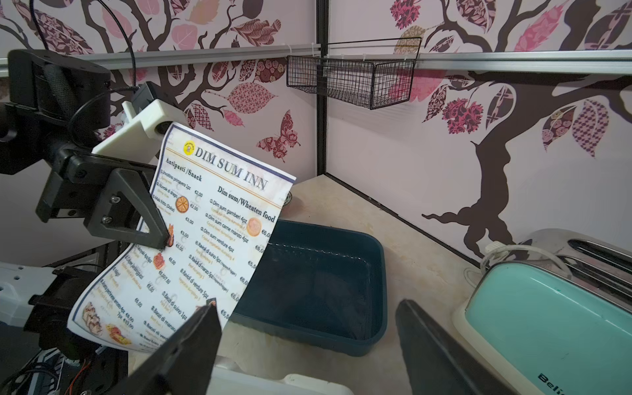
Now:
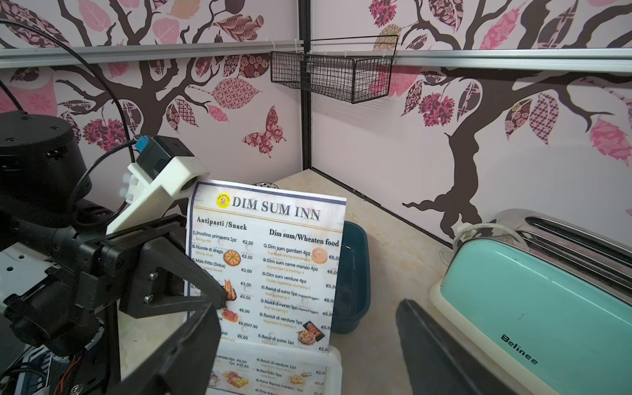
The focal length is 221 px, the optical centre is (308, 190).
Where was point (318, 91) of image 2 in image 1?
[334, 95]
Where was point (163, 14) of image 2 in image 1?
[182, 21]
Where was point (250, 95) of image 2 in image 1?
[266, 100]
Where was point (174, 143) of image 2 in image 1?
moved
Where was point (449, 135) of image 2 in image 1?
[476, 144]
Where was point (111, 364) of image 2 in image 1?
[119, 373]
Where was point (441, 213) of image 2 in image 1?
[466, 227]
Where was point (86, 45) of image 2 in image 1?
[108, 52]
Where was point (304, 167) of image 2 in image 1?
[319, 172]
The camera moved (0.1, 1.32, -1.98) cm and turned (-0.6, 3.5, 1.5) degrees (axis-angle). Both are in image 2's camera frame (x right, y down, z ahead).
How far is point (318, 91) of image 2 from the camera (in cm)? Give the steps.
Match in image 1: (334, 95)
Lens distortion: small, but non-square pixels can throw off triangulation
Depth ≈ 71.1 cm
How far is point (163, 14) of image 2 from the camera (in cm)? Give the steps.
Match in image 1: (182, 21)
Lens distortion: small, but non-square pixels can throw off triangulation
Depth ≈ 54.9 cm
